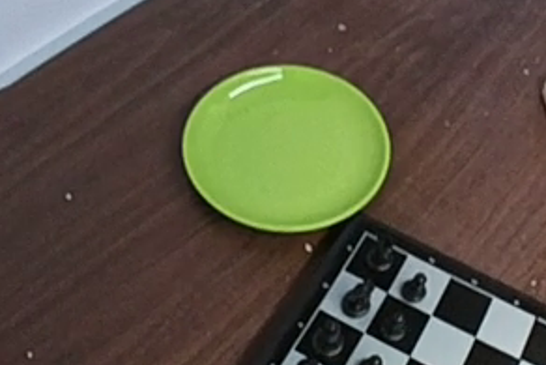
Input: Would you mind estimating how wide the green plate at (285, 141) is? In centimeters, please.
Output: About 15.1 cm across.
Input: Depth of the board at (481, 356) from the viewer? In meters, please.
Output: Roughly 0.363 m from the viewpoint.
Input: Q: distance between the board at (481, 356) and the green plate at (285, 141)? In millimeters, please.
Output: ~212 mm
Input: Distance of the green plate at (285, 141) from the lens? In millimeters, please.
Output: Roughly 473 mm.
